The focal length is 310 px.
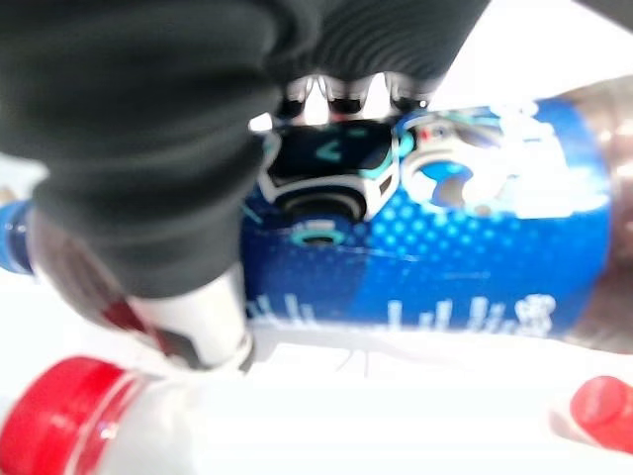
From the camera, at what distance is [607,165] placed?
0.078 m

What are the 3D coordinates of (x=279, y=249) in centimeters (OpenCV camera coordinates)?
(-0.7, -0.1, 10.2)

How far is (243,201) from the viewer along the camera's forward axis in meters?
0.103

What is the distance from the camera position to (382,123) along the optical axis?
0.099 m

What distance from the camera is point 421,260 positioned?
0.297 ft

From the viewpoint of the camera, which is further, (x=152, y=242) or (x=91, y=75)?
(x=152, y=242)

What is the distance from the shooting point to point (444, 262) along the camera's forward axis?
0.089 metres

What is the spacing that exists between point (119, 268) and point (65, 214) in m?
0.018

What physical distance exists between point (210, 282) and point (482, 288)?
0.244ft

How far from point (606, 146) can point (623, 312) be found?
4.5 cm

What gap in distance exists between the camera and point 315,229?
9.8 centimetres

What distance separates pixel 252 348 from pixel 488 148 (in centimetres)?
9.9

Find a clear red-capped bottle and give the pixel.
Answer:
(68, 426)

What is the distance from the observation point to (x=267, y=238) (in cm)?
10.2

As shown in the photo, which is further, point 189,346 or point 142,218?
point 189,346

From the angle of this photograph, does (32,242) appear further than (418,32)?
Yes

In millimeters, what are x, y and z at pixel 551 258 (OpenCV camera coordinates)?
(67, 2, 84)

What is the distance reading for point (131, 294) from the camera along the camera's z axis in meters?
0.082
